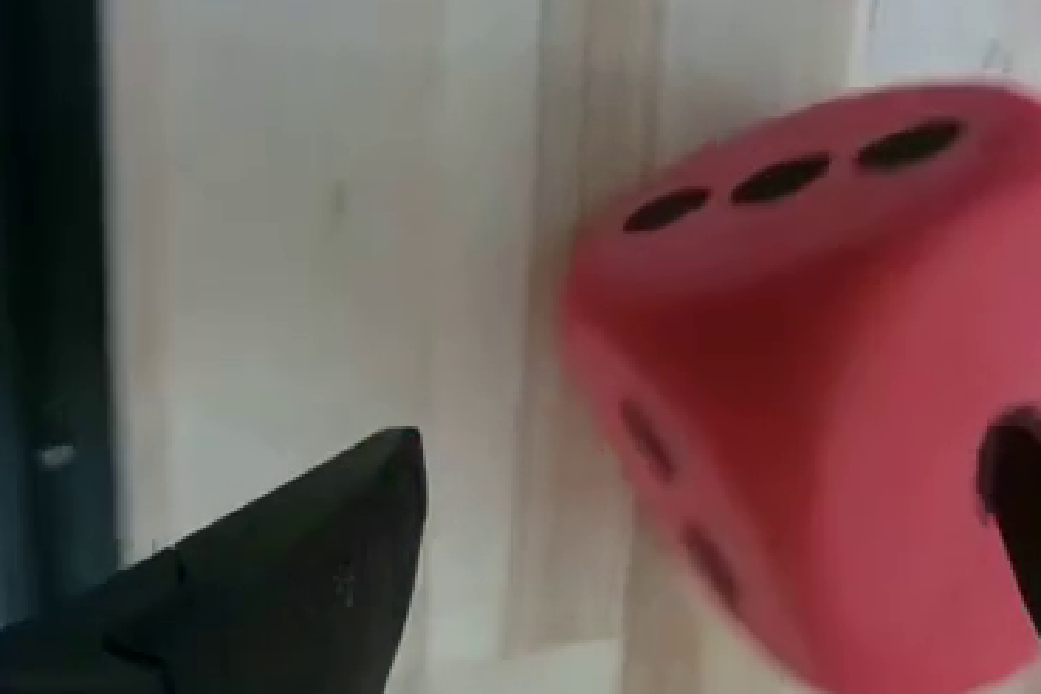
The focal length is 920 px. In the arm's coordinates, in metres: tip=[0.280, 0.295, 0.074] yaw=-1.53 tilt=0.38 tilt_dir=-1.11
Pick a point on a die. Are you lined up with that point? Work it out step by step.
Die: at (878, 382)
Where the gripper would land: (669, 423)
Offset right in the image: about 0.022 m
Offset up in the image: about 0.009 m
Image right, in the arm's axes = (cos(yaw), sin(yaw)) = (cos(-1.53), sin(-1.53)) = (0.041, -0.999)
Image up, in the arm's axes = (-sin(yaw), cos(yaw)) = (0.999, 0.041)
Move = offset right * image right + offset up * image up = 0.022 * (0.041, -0.999) + 0.009 * (0.999, 0.041) = (0.010, -0.022) m
Target = tip + move = (0.280, 0.295) + (0.010, -0.022) = (0.290, 0.273) m
Length of the move = sqrt(0.010^2 + (-0.022)^2) = 0.024 m
Lined up (within 0.02 m)? 0.024 >= 0.02, so no
